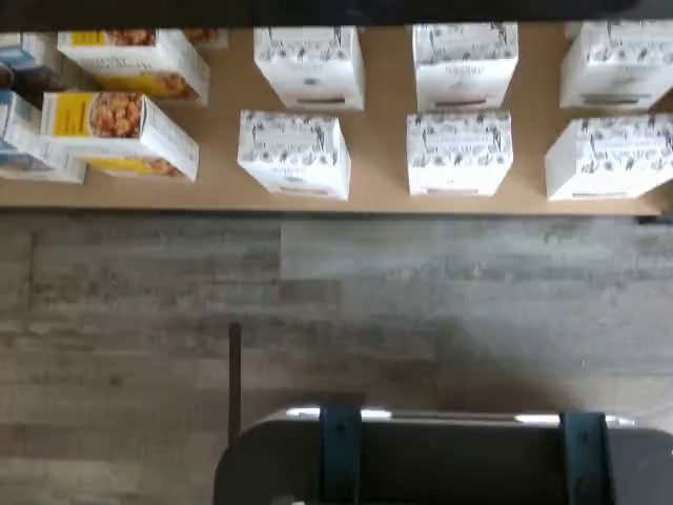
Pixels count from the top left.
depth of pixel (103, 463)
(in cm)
102.2 cm
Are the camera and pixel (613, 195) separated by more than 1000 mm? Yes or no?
no
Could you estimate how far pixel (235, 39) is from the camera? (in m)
0.989 m
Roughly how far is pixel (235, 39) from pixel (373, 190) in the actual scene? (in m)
0.324 m
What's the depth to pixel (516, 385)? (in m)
0.959 m
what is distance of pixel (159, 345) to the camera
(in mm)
1030 mm
